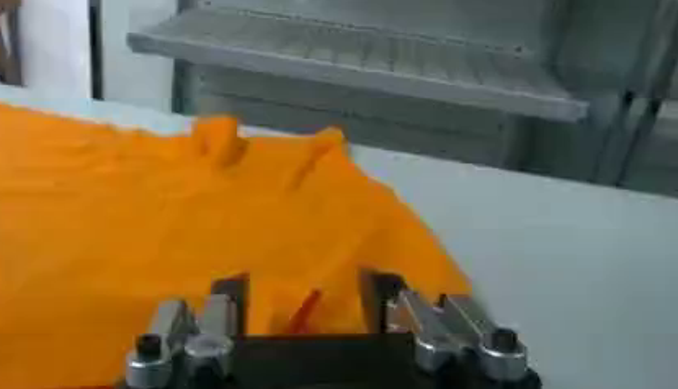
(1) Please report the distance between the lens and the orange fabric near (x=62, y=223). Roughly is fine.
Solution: Somewhere near 32 cm.
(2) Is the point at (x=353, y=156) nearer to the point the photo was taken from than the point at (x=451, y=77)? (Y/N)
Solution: Y
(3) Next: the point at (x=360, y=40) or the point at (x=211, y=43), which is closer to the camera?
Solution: The point at (x=211, y=43) is nearer.
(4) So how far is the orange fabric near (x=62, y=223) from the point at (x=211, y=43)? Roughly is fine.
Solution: I get 82 cm.
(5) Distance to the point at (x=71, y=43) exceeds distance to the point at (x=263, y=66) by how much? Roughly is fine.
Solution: Estimated 67 cm.
